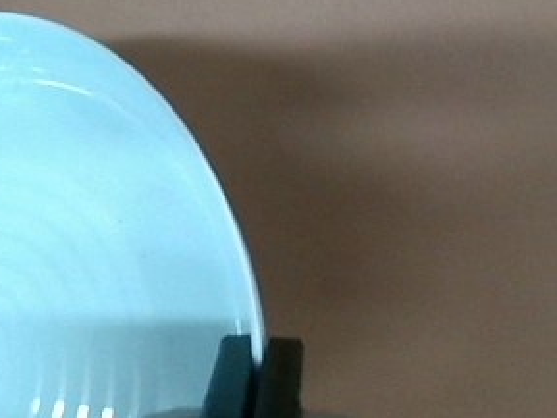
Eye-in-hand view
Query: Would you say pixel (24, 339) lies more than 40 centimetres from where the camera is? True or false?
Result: false
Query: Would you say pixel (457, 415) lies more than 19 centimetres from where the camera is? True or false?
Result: true
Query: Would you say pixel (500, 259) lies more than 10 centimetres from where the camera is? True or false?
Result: true
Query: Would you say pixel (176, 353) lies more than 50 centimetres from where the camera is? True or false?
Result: false
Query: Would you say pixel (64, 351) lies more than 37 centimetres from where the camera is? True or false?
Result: false
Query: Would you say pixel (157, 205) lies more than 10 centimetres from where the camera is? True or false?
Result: true
